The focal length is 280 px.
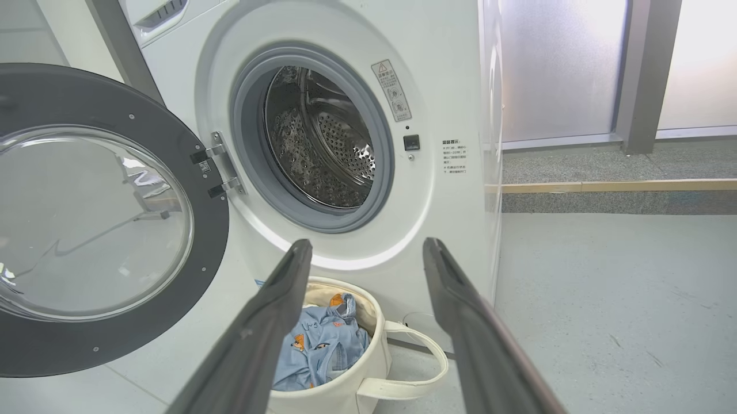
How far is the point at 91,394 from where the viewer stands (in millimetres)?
644

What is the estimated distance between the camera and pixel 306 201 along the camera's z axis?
1.977 feet

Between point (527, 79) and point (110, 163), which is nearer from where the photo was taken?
point (110, 163)

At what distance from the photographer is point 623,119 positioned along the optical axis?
2.976 feet

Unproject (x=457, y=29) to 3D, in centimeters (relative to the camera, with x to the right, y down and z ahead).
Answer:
(9.5, -18.3, 28.9)

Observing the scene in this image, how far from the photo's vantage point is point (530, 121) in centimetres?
104.4

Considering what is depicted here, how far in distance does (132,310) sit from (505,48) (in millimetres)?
1228

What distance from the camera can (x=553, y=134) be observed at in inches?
40.91

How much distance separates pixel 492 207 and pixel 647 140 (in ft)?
2.796

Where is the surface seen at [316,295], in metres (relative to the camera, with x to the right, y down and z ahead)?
(-0.100, 0.185, 0.582)

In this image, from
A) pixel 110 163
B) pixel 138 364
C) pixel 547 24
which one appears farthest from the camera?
pixel 547 24

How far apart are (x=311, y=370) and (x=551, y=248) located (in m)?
0.686

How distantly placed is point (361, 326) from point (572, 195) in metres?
0.745

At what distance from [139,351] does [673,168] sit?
1.594 meters

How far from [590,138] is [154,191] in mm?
1281

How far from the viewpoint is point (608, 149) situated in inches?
37.38

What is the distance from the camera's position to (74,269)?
16.79 inches

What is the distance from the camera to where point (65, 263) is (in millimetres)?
421

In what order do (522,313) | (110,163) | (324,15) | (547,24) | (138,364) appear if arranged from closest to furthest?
(324,15)
(110,163)
(522,313)
(138,364)
(547,24)

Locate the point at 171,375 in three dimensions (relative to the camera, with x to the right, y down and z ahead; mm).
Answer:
(-472, 414, 671)

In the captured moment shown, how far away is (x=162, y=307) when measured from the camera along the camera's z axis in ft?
1.570

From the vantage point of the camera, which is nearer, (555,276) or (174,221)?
(174,221)

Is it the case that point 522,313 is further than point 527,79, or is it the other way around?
point 527,79
